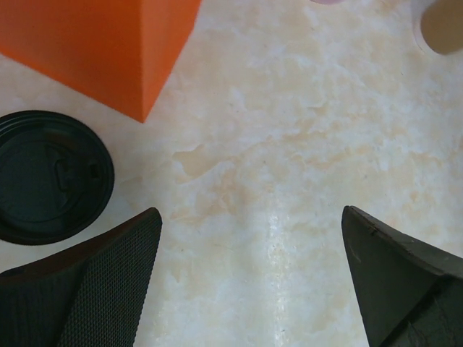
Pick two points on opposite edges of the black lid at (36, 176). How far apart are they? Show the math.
True span ≈ 9.5 cm
Opposite edges: (36, 110), (36, 244)
Span in pixels = 244 - 110 = 134 px
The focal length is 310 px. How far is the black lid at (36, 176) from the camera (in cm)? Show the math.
Distance = focal length * true span / span in pixels = 310 * 9.5 / 134 = 22.0 cm
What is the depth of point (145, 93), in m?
0.221
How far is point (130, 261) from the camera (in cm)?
11.1
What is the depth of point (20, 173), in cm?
21.8
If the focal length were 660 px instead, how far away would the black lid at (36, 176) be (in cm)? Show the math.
Distance = focal length * true span / span in pixels = 660 * 9.5 / 134 = 46.8 cm
